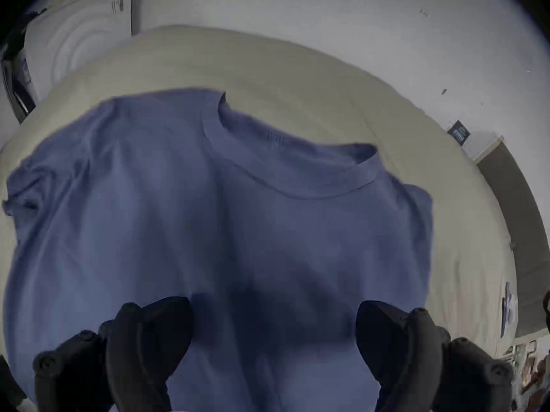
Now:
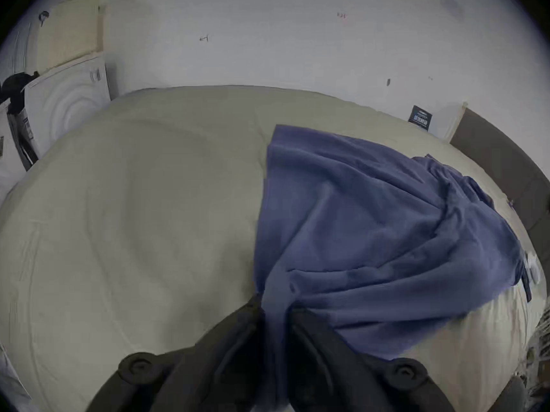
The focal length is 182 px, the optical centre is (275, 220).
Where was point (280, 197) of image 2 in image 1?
[426, 260]
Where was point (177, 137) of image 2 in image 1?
[285, 117]
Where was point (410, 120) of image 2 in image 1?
[450, 132]
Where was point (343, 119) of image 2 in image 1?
[417, 131]
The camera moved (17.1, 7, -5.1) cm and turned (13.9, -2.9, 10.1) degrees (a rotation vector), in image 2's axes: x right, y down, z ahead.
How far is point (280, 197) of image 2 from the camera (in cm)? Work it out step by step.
Same point in image 1: (426, 260)
Lens distortion: too large to triangulate
Estimated depth ≈ 18.1 cm
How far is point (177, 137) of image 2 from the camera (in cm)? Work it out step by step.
Same point in image 1: (285, 117)
Lens distortion: too large to triangulate
Estimated depth ≈ 25.9 cm
